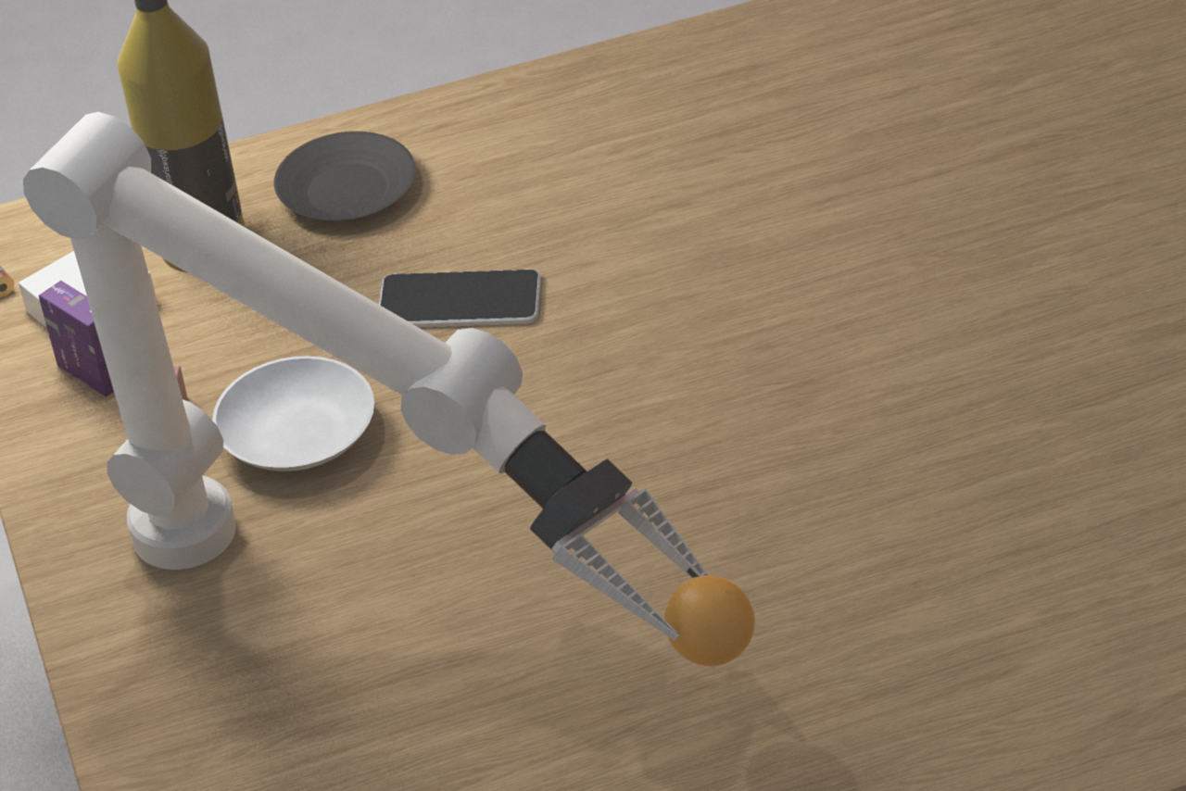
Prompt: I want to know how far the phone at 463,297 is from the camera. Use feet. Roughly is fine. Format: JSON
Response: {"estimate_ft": 9}

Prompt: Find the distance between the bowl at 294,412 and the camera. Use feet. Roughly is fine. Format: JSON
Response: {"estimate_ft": 9}

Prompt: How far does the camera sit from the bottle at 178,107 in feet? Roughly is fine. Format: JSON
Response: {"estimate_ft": 9}

